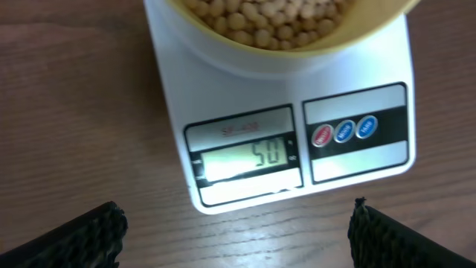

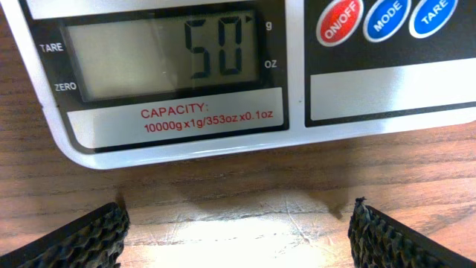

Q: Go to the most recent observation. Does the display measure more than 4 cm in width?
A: No
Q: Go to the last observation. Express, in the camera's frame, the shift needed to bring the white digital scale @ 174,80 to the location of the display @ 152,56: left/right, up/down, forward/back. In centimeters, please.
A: 0.5 to the left / 0.6 up / 0.3 back
